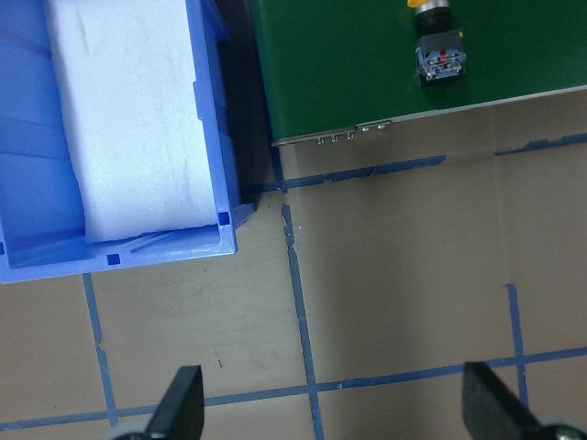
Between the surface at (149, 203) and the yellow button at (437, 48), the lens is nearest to the yellow button at (437, 48).
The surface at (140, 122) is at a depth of 44 cm.
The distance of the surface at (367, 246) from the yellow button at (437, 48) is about 21 cm.
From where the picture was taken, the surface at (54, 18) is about 44 cm away.
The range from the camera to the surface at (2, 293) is 50 cm.
